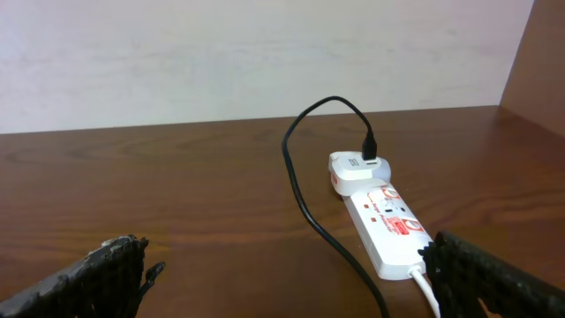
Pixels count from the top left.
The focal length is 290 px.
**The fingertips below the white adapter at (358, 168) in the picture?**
Yes.

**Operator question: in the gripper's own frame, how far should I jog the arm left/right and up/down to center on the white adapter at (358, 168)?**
Right: 9.5 cm and down: 8.6 cm.

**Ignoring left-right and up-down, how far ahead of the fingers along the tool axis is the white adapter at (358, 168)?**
24.2 cm.

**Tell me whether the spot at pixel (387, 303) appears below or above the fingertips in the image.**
Below.

